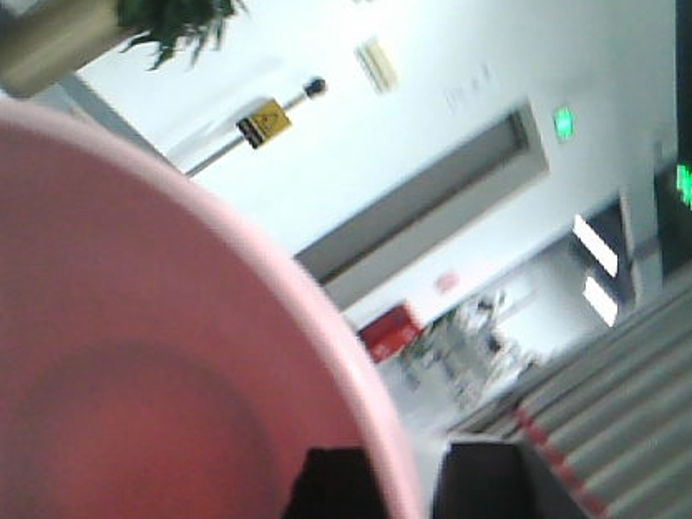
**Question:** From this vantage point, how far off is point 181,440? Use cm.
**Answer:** The camera is 15.8 centimeters from point 181,440.

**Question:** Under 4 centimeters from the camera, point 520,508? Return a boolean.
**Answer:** False

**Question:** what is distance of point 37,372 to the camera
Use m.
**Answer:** About 0.159 meters from the camera.

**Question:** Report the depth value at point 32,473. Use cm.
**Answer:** About 16.3 centimeters.

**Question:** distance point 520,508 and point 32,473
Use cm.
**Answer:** I'd say 10.4 centimeters.

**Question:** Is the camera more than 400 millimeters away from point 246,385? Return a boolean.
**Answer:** False

